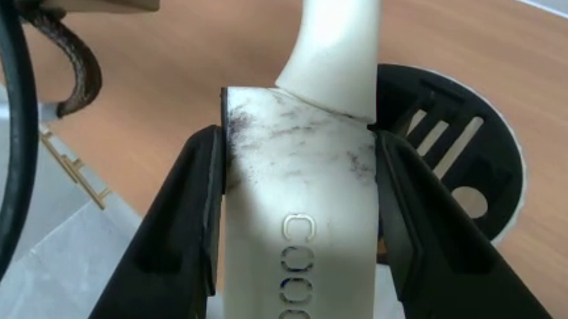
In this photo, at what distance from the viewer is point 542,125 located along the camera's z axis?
1.762 feet

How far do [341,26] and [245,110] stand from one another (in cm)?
3.5

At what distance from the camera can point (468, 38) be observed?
2.119 feet

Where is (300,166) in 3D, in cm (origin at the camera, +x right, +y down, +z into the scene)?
(0.4, 0.2, 11.6)

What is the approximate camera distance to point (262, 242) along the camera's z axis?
0.116 metres

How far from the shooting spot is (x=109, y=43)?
0.677 meters

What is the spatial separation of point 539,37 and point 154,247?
2.331 ft

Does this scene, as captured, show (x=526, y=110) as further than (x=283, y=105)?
Yes

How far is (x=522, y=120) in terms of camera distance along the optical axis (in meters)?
0.544

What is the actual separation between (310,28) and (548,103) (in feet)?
1.808

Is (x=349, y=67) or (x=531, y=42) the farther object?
(x=531, y=42)

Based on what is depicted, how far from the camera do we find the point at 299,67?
0.119 metres

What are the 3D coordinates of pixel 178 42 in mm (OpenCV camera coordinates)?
(-169, -186, 670)

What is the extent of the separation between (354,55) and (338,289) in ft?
0.211

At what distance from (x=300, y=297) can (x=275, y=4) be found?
67.2 cm

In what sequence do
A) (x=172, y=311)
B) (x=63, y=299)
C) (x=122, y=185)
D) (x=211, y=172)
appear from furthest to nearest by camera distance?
(x=63, y=299), (x=122, y=185), (x=211, y=172), (x=172, y=311)

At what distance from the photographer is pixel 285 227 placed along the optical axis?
11.6 centimetres

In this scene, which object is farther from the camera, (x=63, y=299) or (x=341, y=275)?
(x=63, y=299)

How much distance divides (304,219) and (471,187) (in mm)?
152

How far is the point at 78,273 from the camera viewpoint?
1335 mm

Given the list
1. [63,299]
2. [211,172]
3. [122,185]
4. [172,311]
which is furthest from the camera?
[63,299]

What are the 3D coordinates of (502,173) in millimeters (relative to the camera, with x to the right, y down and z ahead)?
(117, 8, 235)

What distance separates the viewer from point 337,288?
0.119m
